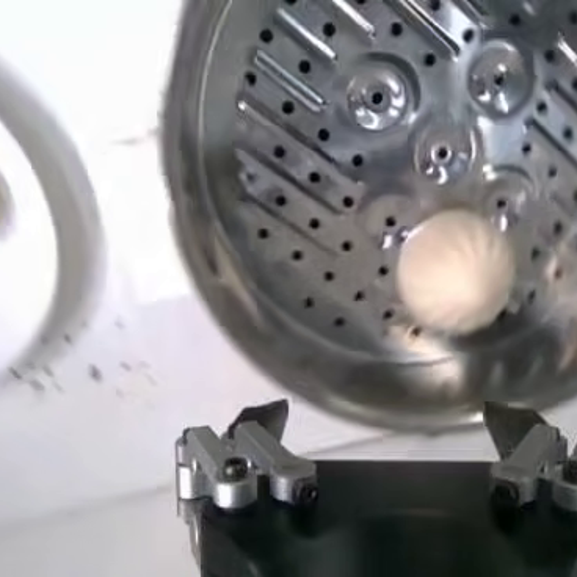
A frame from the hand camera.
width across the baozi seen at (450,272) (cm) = 7.5
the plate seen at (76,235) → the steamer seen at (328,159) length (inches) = 10.3
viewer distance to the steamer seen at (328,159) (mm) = 311
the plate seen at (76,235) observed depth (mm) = 439
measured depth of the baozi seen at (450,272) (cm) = 31.1
